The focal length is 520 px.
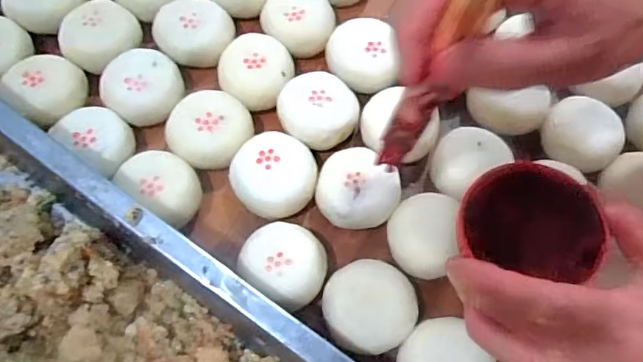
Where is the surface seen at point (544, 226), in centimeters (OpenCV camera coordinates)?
(10.4, 2.1, 24.2)

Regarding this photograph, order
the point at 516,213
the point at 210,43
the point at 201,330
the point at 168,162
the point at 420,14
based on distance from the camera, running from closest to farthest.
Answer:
1. the point at 420,14
2. the point at 516,213
3. the point at 201,330
4. the point at 168,162
5. the point at 210,43

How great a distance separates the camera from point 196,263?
0.25m

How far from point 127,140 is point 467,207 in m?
0.20

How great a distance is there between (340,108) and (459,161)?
7.7 centimetres

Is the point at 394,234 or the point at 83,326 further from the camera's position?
the point at 394,234

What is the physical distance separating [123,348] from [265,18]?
217mm

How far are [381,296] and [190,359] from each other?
103 mm

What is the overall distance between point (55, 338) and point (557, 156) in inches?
11.58

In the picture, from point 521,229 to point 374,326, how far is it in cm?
8.9

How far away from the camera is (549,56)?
0.18 meters

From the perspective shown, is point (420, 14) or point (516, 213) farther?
point (516, 213)

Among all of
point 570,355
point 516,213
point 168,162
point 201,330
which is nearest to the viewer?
point 570,355

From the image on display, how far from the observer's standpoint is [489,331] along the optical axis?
22.5 cm

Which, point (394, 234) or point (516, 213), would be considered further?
point (394, 234)

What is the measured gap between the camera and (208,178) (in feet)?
1.05

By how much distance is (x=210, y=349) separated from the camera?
269 mm

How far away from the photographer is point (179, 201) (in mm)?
292

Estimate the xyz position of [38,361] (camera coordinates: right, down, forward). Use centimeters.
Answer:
(-12.9, 8.2, 23.7)

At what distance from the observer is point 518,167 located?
253 millimetres

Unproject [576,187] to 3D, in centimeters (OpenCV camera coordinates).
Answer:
(12.1, 0.3, 24.7)

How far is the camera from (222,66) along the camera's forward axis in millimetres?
329

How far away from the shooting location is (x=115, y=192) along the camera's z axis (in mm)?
263
